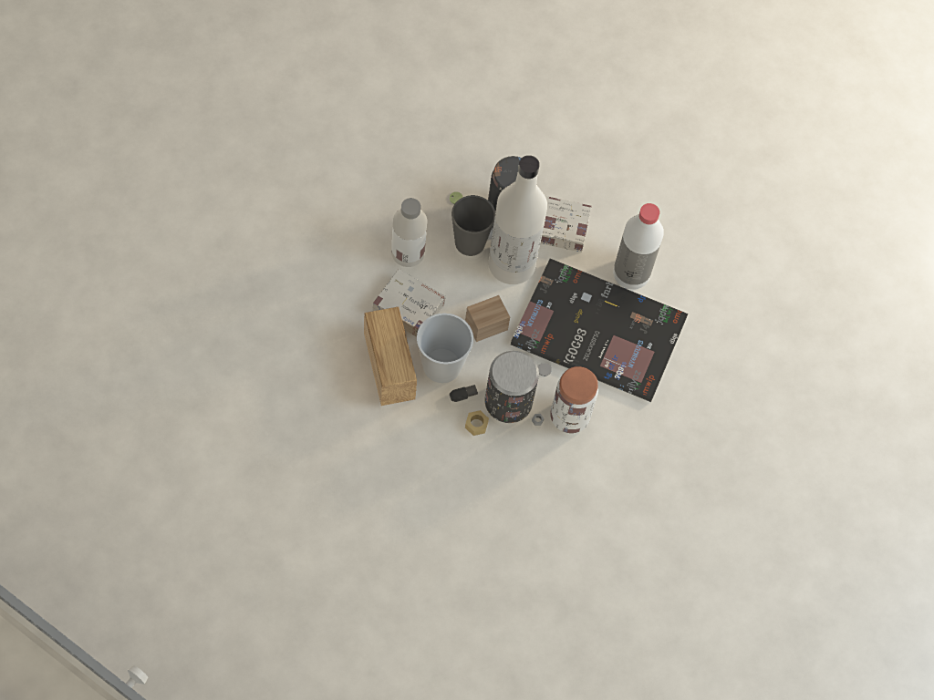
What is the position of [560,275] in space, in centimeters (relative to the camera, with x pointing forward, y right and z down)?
(287.9, 14.8, -11.8)

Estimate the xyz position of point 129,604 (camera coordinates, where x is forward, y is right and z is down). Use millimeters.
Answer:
(2616, -486, 368)

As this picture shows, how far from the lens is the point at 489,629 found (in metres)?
2.63

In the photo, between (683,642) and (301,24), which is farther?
(301,24)

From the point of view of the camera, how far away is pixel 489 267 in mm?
2892

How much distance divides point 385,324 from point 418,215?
17.5 centimetres

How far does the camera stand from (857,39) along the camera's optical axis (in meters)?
3.13

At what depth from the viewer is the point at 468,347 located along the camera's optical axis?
274.8 cm

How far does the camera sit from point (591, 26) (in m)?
3.11

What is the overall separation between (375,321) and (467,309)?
0.15m

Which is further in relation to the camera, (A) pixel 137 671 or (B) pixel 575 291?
(B) pixel 575 291

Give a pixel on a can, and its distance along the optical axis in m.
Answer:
(511, 386), 2.683 m

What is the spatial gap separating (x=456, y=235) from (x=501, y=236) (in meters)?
0.11

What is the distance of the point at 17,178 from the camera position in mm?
2913

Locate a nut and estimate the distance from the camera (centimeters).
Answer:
(479, 416), 276.8 centimeters

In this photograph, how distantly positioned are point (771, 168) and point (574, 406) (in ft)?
2.00

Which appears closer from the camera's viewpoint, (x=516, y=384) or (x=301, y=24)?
(x=516, y=384)

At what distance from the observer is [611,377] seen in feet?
9.21

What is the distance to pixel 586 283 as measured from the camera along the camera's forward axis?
9.437ft
